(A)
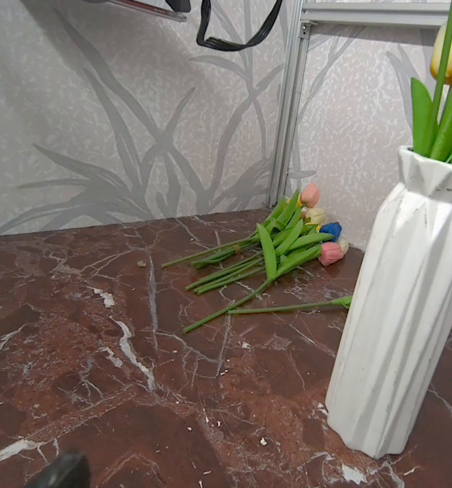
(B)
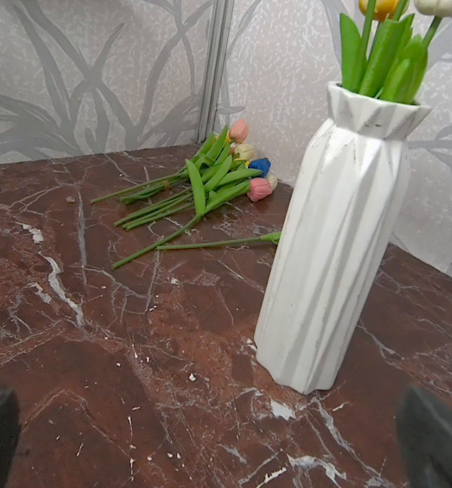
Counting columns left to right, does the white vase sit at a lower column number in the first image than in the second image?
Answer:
no
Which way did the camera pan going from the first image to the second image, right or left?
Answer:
right
